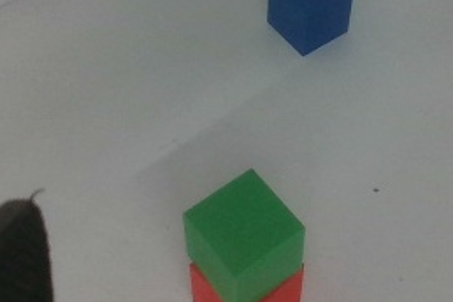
Teleop here, how wide is the green cube @ (243,230) so I can set the jaws? Reply in plain English.
=> Maybe 0.062m.
